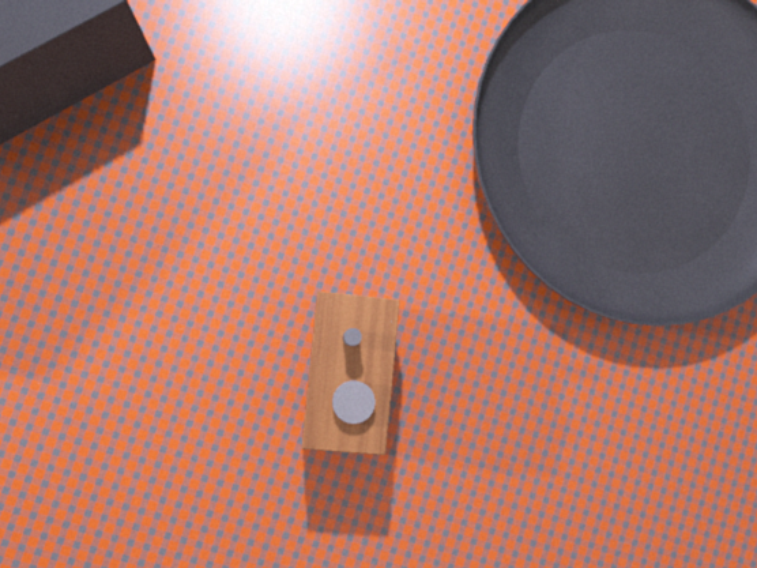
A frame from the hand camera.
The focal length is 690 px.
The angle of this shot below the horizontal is 81 deg.
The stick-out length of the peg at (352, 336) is 16mm.
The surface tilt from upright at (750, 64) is 67 deg.
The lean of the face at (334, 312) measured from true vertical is 90 deg.
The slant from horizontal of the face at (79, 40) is 90 deg.
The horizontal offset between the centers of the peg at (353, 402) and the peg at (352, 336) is 35mm.
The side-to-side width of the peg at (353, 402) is 23mm.
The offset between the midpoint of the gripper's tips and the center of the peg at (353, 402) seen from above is 40mm.
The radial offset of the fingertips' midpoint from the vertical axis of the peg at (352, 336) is 75mm.
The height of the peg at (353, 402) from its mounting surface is 6mm.
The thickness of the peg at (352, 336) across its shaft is 9mm.
